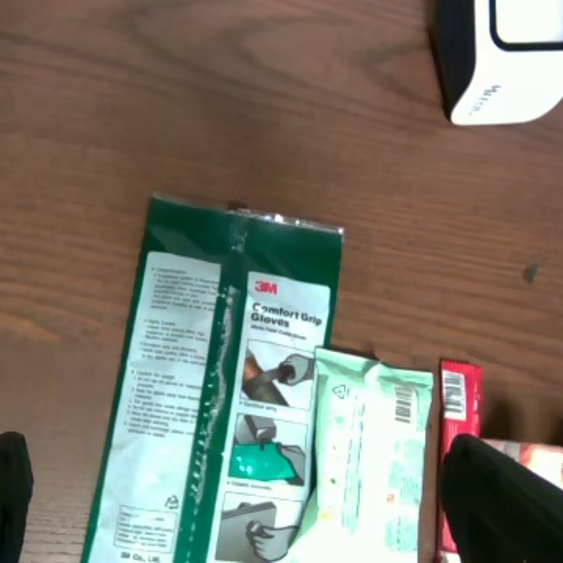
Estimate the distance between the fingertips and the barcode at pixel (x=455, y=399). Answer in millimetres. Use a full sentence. The gap between the jaw tips and the barcode at pixel (x=455, y=399) is about 300 mm.
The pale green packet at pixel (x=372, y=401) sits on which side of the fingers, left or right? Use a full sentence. With respect to the fingers, the pale green packet at pixel (x=372, y=401) is located on the right.
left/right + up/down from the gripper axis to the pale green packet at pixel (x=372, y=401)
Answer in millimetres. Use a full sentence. Move the gripper 91 mm to the right and 141 mm down.
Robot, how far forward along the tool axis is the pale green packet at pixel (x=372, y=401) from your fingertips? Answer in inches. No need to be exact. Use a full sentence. The pale green packet at pixel (x=372, y=401) lies ahead of the gripper tips, along the gripper axis, by 7 in.
